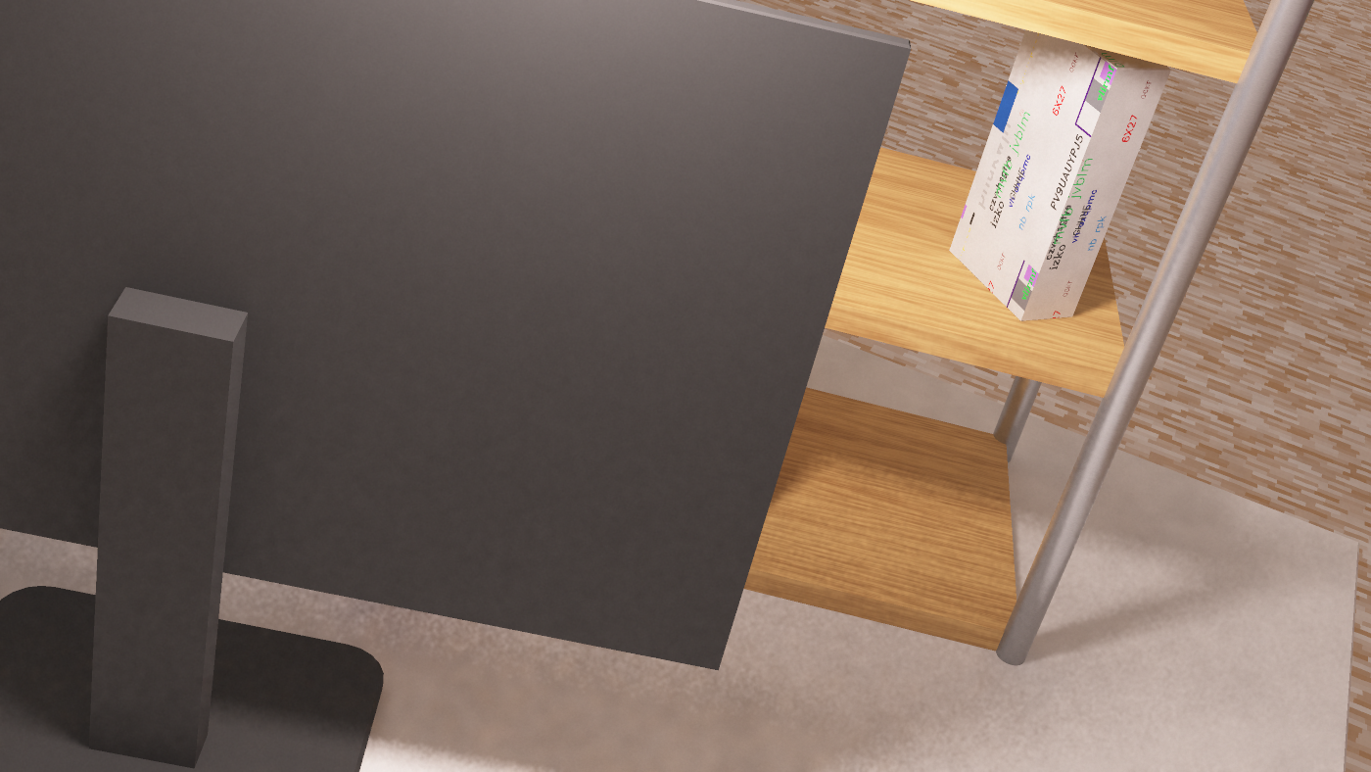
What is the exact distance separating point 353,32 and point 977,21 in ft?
10.980

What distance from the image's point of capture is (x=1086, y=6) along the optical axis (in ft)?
3.057

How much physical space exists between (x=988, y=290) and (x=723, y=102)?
40.2 cm

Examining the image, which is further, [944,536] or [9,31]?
[944,536]

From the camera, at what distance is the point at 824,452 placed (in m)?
1.276

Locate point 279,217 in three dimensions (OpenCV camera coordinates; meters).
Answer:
(-0.177, -0.074, 0.771)

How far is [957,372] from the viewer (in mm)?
2639

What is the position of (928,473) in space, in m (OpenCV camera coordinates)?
(0.177, 0.064, 1.282)

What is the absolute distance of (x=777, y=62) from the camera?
72.0cm

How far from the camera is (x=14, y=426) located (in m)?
0.840

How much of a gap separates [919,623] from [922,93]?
2475mm

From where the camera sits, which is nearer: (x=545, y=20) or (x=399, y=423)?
(x=545, y=20)

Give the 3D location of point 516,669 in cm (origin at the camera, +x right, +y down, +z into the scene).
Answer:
(-10.0, 16.8, 104.9)

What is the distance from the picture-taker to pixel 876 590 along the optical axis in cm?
115.7

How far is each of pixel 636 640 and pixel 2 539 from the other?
410 millimetres

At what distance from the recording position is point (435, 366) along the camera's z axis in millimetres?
810

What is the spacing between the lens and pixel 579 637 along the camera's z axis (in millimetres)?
895

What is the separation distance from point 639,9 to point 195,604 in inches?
14.60

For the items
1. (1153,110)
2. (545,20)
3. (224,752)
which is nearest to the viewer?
(545,20)

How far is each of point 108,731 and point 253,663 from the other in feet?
0.332

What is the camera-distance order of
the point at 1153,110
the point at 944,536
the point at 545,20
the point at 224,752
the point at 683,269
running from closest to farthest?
the point at 545,20
the point at 683,269
the point at 224,752
the point at 1153,110
the point at 944,536

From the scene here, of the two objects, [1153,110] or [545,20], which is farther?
[1153,110]

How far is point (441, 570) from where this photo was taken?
2.872 ft
